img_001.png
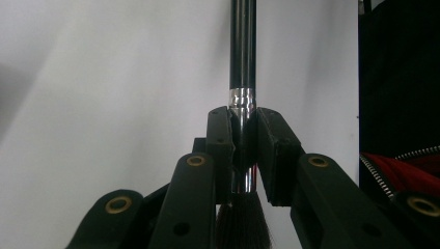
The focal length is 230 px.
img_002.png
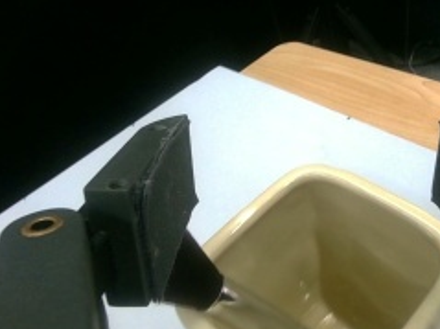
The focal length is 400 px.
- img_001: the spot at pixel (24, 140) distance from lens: 15.9 cm.
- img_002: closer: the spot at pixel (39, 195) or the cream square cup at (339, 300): The cream square cup at (339, 300).
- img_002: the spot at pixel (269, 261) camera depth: 18.1 cm.
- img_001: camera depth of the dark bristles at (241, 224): 8.4 cm.
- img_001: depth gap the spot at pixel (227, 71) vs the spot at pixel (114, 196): 13.9 cm.
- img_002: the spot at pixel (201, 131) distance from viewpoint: 40.2 cm.
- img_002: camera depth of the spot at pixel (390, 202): 13.7 cm.
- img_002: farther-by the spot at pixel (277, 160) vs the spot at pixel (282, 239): 15.5 cm.
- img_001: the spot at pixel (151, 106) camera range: 18.0 cm.
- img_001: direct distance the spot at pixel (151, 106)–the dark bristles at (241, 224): 12.7 cm.
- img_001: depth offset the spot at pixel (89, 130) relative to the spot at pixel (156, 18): -3.6 cm.
